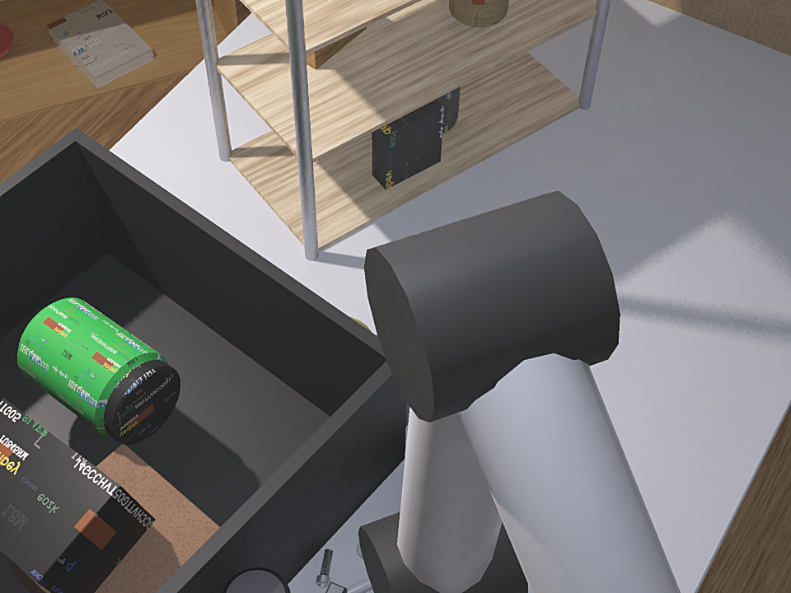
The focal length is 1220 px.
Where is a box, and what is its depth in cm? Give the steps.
Position in the image: (408, 145)
Edge pixels: (371, 164), (441, 128)
Span in pixels = √((441 − 371)² + (164 − 128)²) = 79 px
Real span ≈ 8.4 cm
Distance = focal length × real span / span in pixels = 1220 × 8.4 / 79 = 129.7 cm
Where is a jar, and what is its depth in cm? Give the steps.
Position in the image: (99, 371)
Edge pixels: (29, 323), (167, 419)
Span in pixels = √((167 − 29)² + (419 − 323)²) = 168 px
Real span ≈ 14.5 cm
Distance = focal length × real span / span in pixels = 1220 × 14.5 / 168 = 105.3 cm
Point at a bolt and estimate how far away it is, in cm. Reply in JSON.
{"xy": [325, 570], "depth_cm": 105.7}
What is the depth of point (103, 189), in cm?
116.5
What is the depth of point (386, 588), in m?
0.83
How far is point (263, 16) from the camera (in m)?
1.08
